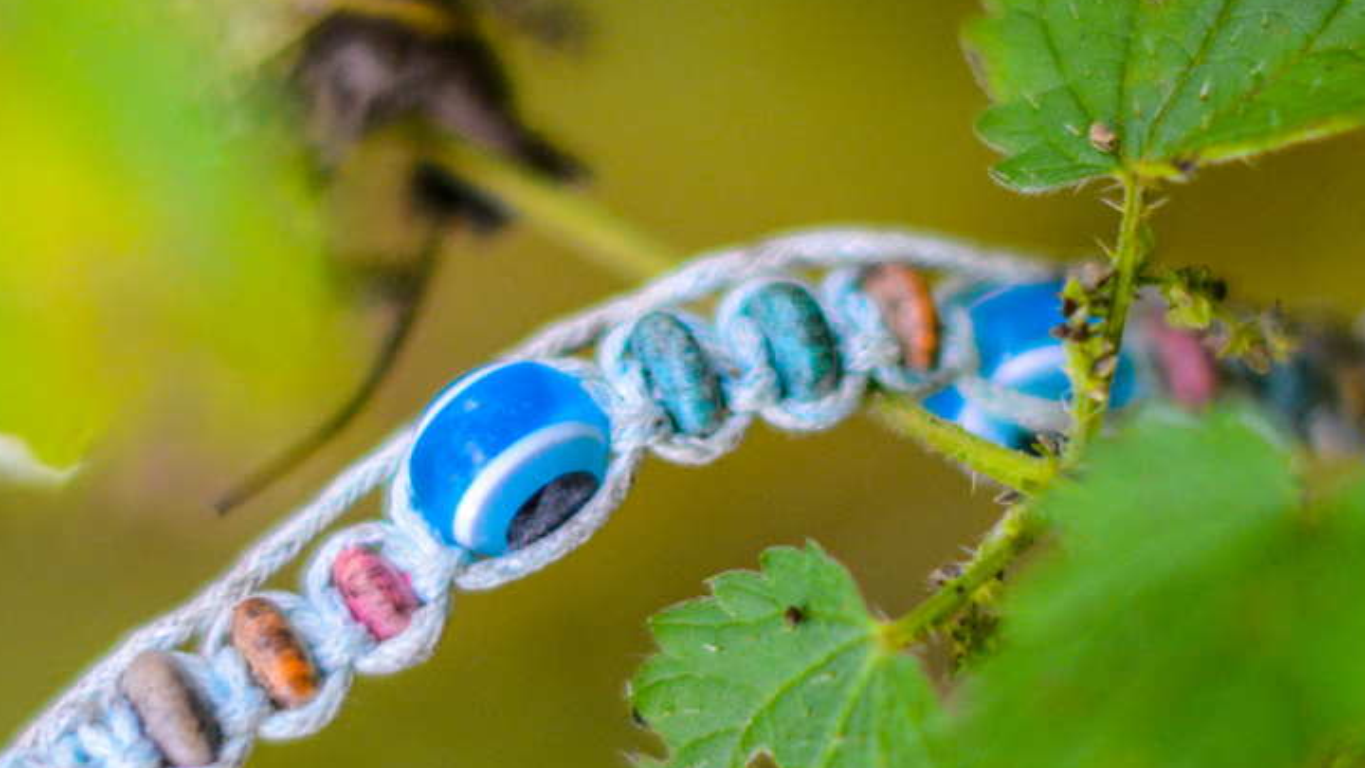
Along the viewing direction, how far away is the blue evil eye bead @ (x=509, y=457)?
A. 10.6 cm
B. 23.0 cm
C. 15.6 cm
A. 10.6 cm
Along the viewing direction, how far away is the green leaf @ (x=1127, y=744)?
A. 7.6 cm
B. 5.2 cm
A. 7.6 cm
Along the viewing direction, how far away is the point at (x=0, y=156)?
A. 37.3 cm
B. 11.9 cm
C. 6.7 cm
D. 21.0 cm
C. 6.7 cm
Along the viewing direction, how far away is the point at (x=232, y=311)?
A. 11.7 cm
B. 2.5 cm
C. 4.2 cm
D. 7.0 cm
D. 7.0 cm
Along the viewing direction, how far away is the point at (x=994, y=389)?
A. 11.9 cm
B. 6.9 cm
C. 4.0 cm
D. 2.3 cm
A. 11.9 cm
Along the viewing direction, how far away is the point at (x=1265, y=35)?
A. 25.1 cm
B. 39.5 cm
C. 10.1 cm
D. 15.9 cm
C. 10.1 cm
